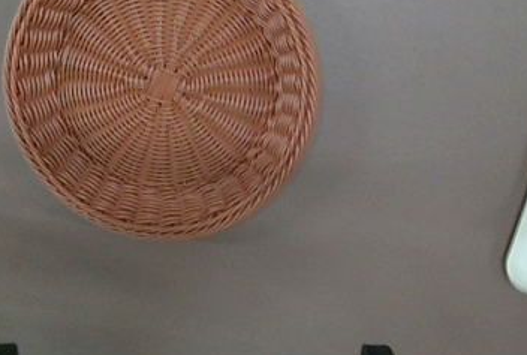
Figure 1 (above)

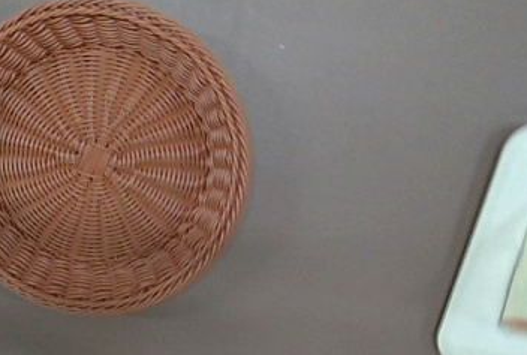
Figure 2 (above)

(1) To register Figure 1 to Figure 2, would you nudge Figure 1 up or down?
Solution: Down
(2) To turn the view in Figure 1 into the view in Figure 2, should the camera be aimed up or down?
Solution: Up
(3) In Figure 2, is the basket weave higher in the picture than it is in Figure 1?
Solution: No
